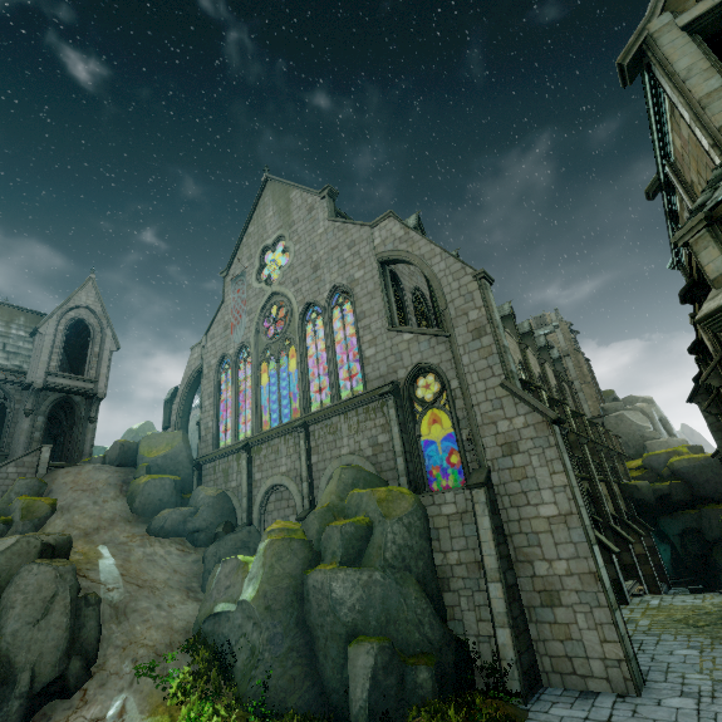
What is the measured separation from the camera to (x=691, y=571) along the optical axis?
37525mm

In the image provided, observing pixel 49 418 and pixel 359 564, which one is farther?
pixel 49 418

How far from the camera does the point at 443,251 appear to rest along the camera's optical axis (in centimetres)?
1833

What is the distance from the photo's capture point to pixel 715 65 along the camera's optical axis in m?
8.98

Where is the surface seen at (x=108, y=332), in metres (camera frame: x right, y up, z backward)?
(-19.61, 2.27, -30.95)

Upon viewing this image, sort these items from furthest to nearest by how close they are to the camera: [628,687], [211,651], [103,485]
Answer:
[103,485], [211,651], [628,687]

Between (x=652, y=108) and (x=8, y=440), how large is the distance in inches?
1401

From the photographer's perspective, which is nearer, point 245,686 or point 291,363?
point 245,686

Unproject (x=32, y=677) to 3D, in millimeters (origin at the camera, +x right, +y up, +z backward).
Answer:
(-9236, -8867, -11219)

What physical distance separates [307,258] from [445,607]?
19760mm

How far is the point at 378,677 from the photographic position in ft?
34.6

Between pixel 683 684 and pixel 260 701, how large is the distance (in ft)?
38.0

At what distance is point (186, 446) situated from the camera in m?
26.1

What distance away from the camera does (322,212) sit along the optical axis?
82.8 ft

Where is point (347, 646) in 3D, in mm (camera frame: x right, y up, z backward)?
(-406, -8235, -11668)

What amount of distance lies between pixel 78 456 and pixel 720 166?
3473cm

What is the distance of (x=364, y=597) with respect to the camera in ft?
40.0

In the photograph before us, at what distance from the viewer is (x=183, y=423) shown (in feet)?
99.9

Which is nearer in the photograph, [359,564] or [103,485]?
[359,564]

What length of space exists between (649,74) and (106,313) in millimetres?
34603

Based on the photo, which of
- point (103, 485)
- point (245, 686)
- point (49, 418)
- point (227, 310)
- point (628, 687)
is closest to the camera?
point (628, 687)

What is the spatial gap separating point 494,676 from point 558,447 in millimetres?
6810

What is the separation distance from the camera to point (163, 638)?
13.7 meters
